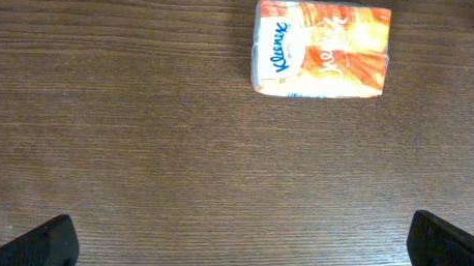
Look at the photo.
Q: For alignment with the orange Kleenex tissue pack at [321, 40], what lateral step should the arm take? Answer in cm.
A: 4 cm right
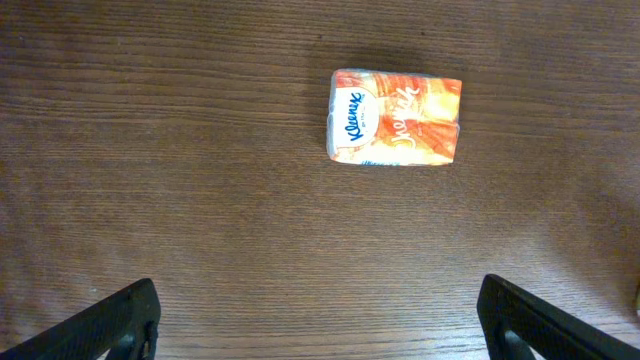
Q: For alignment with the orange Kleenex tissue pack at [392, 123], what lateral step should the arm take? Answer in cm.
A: 4 cm right
